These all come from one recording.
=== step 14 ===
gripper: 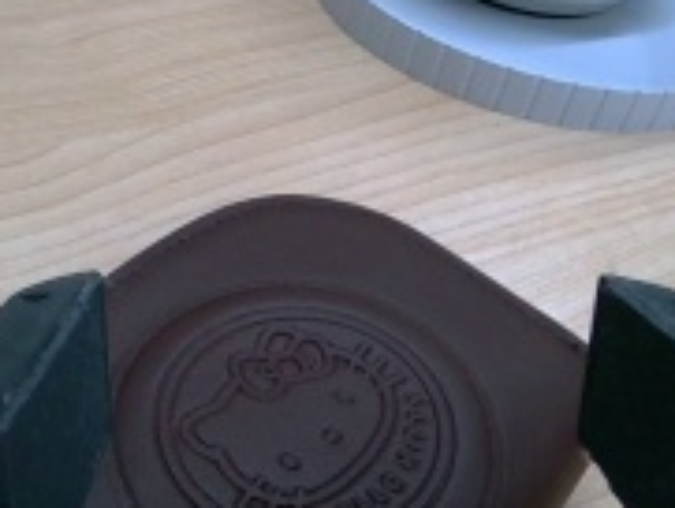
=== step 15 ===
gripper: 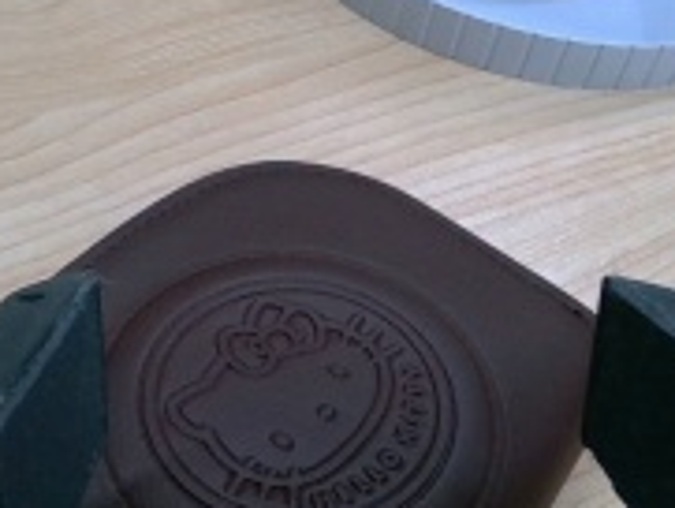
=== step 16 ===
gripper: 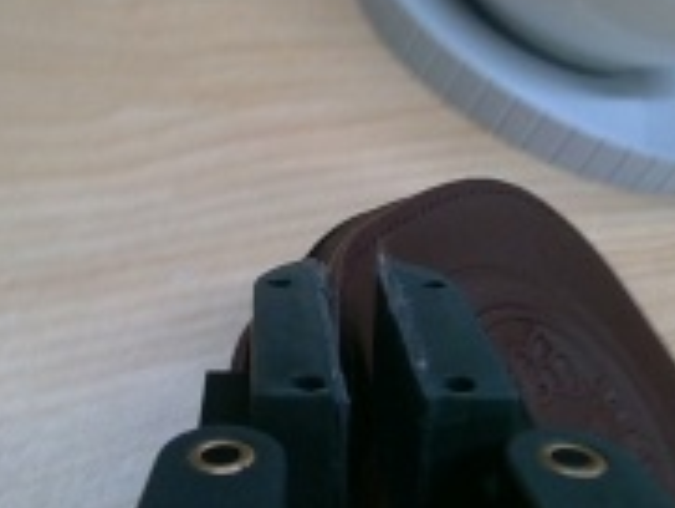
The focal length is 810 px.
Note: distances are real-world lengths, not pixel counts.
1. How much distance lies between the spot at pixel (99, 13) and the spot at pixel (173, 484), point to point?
198 mm
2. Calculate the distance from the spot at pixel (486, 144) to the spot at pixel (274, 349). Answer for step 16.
192 mm
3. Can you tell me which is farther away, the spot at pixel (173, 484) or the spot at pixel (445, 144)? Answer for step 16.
the spot at pixel (445, 144)
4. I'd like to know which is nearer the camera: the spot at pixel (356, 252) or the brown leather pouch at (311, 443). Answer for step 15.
the brown leather pouch at (311, 443)
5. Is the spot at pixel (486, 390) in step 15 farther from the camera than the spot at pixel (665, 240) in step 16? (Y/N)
N
